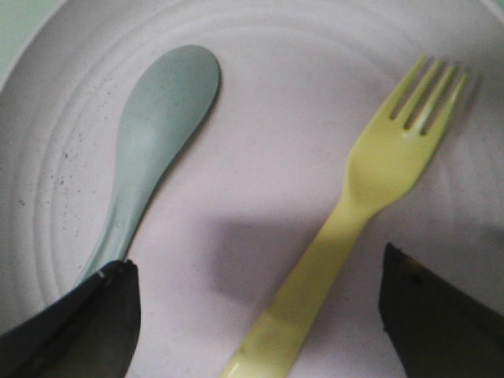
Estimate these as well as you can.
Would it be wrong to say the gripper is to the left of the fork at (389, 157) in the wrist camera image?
no
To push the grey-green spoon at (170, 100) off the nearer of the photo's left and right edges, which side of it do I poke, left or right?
right
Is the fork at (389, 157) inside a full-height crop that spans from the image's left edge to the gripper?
no
